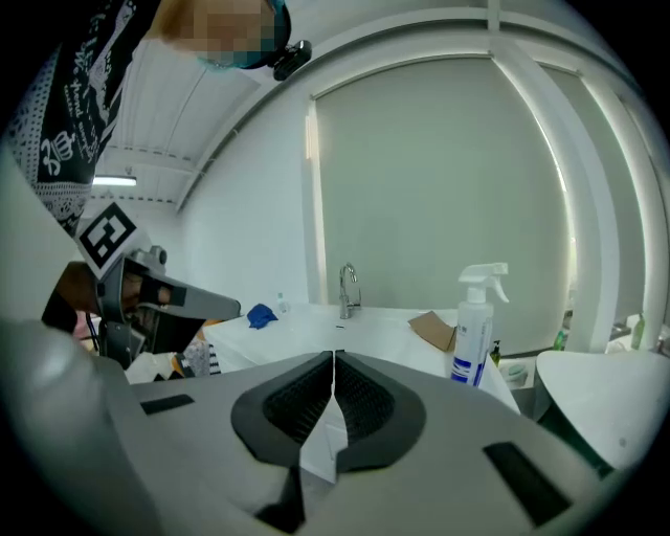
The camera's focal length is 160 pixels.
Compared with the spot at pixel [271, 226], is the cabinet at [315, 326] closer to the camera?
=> Yep
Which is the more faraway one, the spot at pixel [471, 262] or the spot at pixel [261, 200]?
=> The spot at pixel [261, 200]
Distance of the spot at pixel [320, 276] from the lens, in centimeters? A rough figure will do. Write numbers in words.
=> One hundred one centimetres
